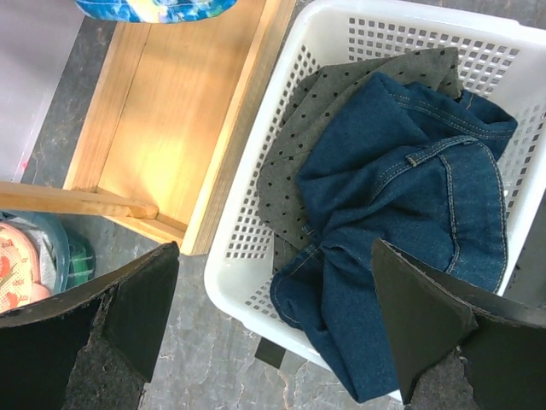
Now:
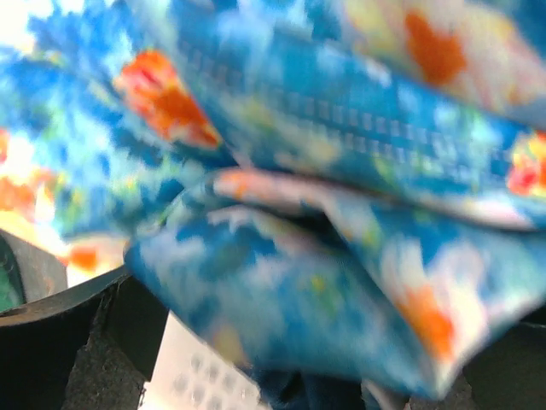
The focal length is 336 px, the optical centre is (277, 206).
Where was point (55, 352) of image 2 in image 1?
on the gripper
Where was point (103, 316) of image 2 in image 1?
on the gripper
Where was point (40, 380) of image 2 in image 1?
on the gripper
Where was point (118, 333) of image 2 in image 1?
on the gripper
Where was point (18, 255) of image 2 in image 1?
[97, 259]
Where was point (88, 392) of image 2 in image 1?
on the gripper
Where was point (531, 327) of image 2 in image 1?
on the gripper
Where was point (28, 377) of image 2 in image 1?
on the gripper
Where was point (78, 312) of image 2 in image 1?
on the gripper
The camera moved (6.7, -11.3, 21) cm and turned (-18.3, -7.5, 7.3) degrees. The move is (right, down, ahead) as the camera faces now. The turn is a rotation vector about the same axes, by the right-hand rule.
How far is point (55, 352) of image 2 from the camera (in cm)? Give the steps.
In image 1: it moves with the camera, so can't triangulate
Depth by eye: about 6.8 cm
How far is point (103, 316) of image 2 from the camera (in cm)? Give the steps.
In image 1: it moves with the camera, so can't triangulate
Depth by eye: about 8.5 cm
